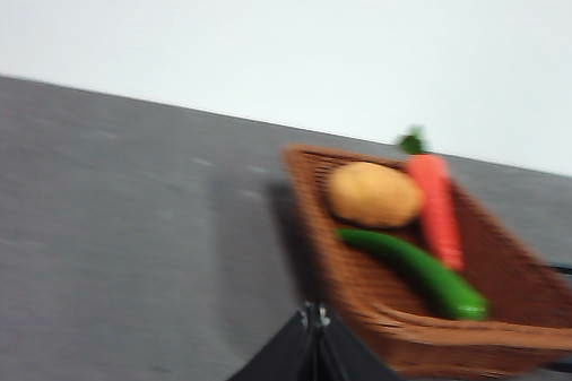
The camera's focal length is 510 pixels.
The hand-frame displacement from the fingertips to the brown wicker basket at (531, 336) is 13.3 cm right, 10.6 cm down and 15.5 cm forward.
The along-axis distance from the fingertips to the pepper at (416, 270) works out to 25.8 cm.
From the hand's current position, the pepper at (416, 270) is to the right.
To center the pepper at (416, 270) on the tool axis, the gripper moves 8.2 cm right and 11.3 cm down.
